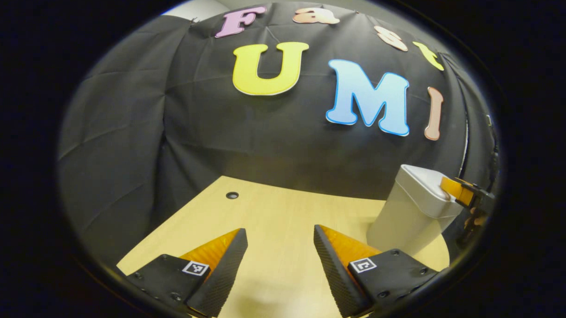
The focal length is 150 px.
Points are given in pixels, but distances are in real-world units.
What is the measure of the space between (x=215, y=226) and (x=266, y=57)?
2.691 ft

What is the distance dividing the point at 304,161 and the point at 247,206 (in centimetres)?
32.5

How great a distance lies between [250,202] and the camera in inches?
24.14

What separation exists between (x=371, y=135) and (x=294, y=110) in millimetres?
347

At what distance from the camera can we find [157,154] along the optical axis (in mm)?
681

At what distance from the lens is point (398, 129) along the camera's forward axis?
0.496 meters

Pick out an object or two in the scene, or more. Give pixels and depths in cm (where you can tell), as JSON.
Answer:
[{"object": "bare wooden tabletop", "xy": [278, 212], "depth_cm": 56.9}, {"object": "white desktop bin", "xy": [415, 212]}]

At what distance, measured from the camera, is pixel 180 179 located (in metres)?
0.755

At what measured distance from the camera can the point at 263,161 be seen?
650 millimetres

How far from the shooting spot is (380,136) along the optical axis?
0.538m

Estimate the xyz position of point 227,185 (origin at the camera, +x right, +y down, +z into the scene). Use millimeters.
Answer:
(-286, 154, 712)

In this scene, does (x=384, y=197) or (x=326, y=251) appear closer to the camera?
(x=326, y=251)

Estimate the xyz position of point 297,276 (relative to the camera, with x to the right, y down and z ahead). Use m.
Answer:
(0.047, 0.373, 0.291)

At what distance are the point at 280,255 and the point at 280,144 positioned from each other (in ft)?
1.576

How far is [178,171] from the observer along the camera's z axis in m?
0.745

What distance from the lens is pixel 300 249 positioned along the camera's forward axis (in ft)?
1.291

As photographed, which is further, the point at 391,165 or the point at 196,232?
the point at 391,165

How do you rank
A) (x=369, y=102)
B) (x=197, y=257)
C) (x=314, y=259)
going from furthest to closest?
(x=369, y=102) → (x=314, y=259) → (x=197, y=257)
